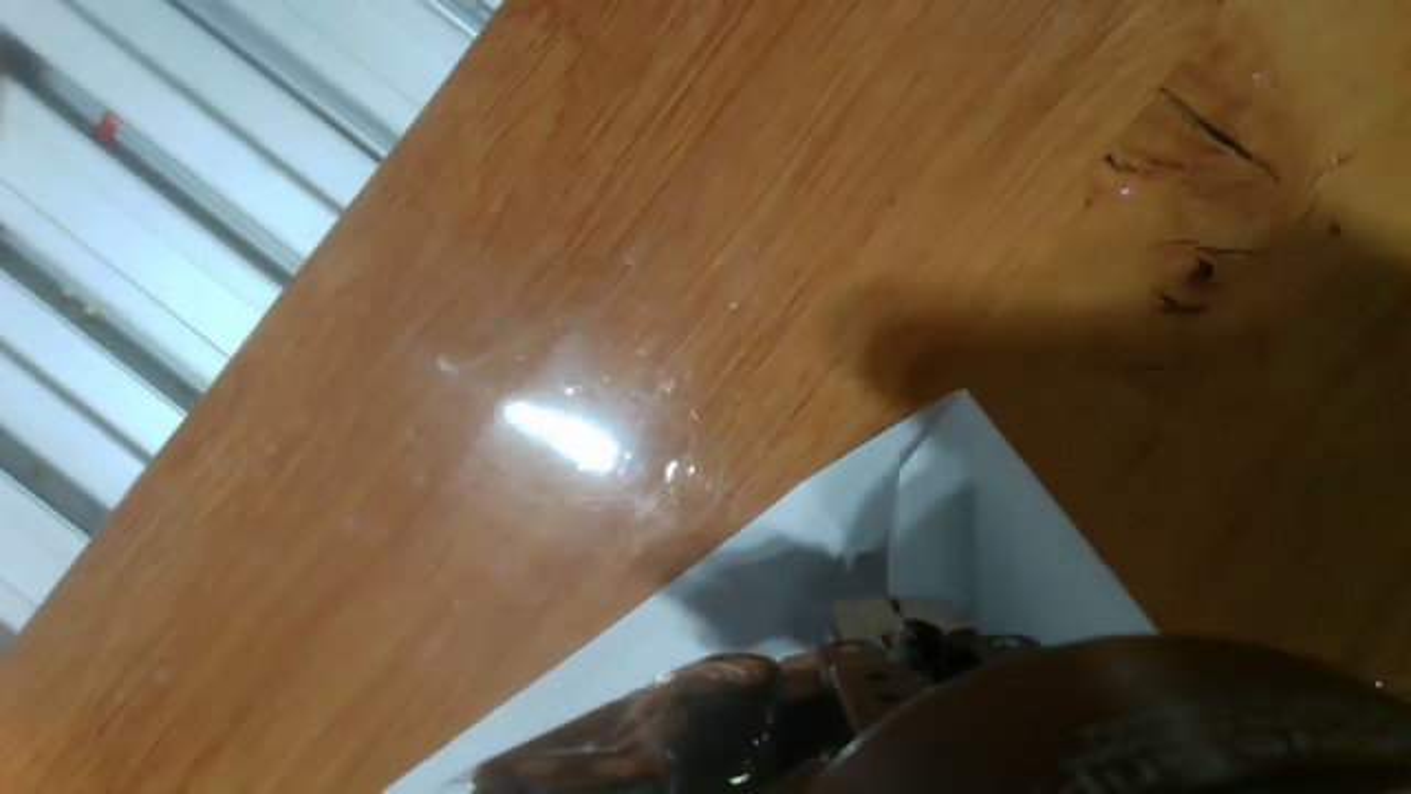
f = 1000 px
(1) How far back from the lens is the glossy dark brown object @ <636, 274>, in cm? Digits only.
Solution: 28.4
